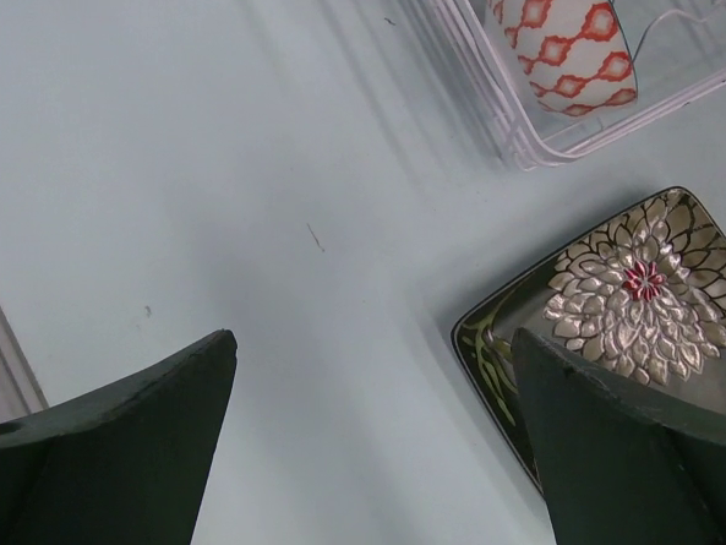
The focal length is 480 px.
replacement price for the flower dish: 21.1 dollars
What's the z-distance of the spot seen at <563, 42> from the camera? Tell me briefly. 9 inches or so.
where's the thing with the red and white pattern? in the clear plastic container
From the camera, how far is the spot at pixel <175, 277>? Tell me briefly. Roughly 15 inches from the viewpoint.
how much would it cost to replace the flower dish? 21.1 dollars
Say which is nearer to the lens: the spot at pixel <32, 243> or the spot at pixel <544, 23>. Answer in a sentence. The spot at pixel <544, 23> is the nearer one.
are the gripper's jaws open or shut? open
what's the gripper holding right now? nothing
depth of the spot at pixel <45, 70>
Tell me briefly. About 15 inches from the camera.
